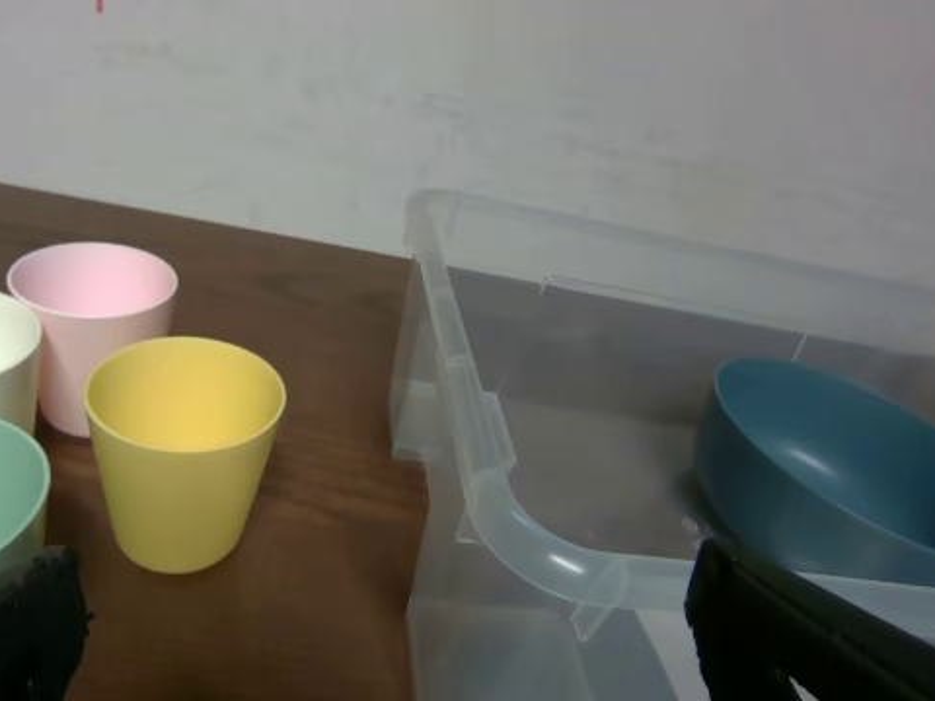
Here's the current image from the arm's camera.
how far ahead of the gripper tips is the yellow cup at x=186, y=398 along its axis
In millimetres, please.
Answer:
~182 mm.
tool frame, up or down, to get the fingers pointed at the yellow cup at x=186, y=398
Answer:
Down.
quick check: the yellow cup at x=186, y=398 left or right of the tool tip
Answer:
Left.
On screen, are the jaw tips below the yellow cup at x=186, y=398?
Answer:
Yes.
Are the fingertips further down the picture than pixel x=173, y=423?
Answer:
Yes.
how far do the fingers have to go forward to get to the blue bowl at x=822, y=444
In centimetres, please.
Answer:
~27.1 cm.
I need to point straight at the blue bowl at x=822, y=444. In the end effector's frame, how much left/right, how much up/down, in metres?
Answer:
0.292 m right, 0.162 m down.
